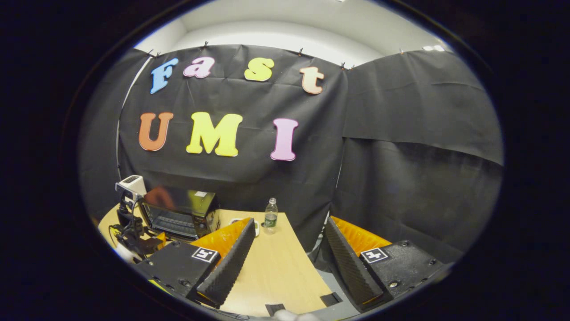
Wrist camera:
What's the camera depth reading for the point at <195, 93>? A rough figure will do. 73 centimeters
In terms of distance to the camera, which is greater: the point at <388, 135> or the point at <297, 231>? the point at <297, 231>
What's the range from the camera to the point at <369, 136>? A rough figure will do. 72 centimeters
